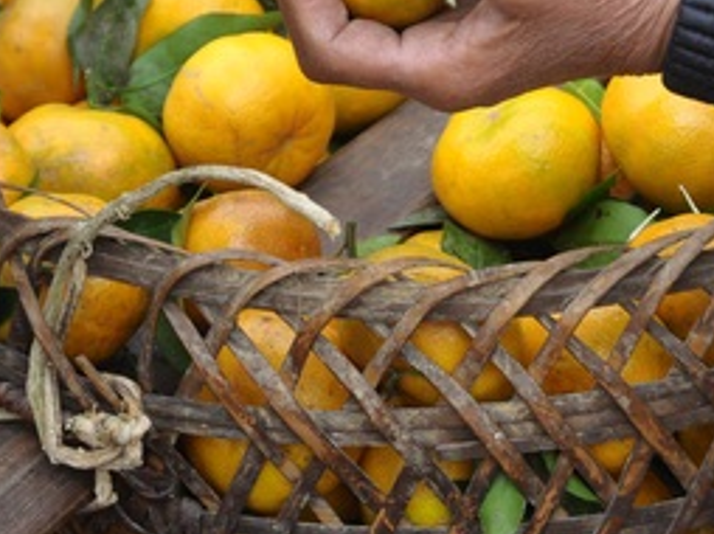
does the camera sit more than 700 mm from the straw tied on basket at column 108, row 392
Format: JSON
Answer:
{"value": true}
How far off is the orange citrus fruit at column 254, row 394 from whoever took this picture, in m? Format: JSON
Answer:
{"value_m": 1.037}
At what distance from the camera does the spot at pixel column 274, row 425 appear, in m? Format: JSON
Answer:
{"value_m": 1.012}
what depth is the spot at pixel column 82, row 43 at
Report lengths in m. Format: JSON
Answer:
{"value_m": 1.224}
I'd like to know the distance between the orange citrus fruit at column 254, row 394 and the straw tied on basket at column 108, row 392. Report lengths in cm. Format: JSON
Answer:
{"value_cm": 5.2}
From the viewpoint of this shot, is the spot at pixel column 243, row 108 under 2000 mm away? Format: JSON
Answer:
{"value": true}
